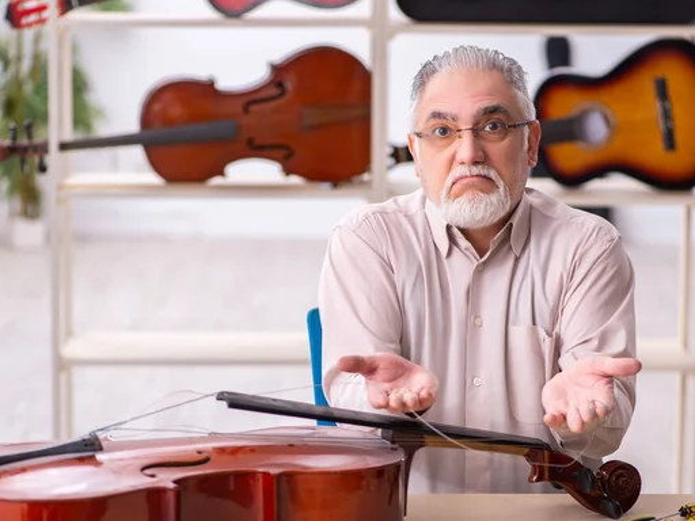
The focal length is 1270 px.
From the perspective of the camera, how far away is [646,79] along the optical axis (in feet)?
10.1

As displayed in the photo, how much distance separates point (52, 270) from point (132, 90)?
4.78 meters

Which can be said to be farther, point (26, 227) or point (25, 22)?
point (26, 227)

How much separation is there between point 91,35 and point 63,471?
662cm

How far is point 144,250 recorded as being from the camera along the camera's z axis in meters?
7.39

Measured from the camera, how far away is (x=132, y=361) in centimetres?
308

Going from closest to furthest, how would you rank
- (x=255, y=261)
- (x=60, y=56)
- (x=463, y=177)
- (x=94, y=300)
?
(x=463, y=177), (x=60, y=56), (x=94, y=300), (x=255, y=261)

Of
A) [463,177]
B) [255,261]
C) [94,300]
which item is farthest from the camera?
[255,261]

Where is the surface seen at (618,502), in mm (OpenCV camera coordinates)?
(311, 278, 1463)

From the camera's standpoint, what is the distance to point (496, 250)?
198 centimetres

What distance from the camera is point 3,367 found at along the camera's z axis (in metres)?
4.79

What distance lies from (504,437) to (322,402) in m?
0.61

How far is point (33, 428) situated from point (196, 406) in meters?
0.58

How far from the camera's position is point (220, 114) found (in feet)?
10.0

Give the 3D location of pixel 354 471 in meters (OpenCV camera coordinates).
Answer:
(0.01, 0.22, 1.34)

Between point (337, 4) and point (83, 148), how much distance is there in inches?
27.6

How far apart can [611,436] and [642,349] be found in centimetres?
145

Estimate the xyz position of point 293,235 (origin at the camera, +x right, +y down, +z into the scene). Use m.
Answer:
(-0.34, -0.16, 7.96)

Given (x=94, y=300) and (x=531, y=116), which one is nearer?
(x=531, y=116)

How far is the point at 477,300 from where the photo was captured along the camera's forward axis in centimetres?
197

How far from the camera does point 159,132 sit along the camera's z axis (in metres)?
3.04

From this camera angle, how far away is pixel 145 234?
25.9ft
